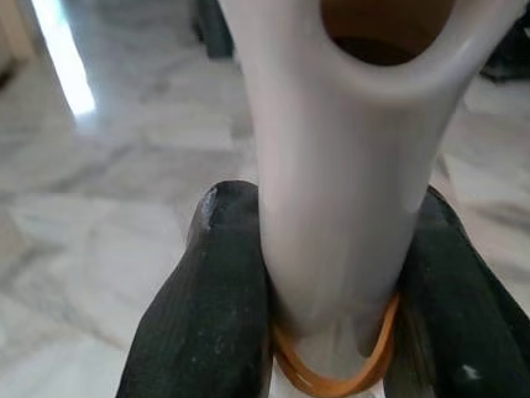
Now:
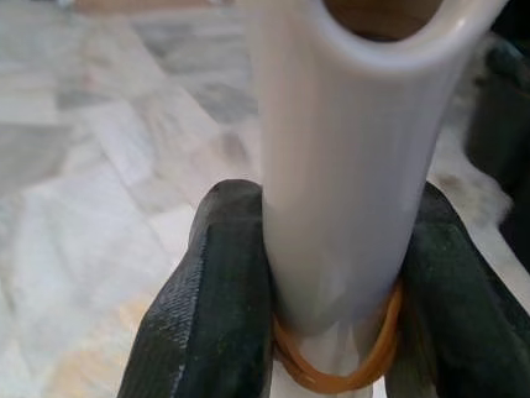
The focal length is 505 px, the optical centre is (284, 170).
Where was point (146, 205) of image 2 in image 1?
hidden
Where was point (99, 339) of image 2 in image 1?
hidden
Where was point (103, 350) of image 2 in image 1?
hidden
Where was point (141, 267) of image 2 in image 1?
hidden
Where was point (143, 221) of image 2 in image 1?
hidden
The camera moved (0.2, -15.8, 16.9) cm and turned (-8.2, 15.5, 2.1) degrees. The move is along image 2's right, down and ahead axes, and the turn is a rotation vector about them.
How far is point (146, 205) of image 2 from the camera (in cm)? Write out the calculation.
Match in image 1: hidden, so can't triangulate
Estimated depth: about 113.9 cm
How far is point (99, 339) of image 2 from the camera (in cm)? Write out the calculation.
Match in image 1: hidden, so can't triangulate
Estimated depth: about 90.3 cm
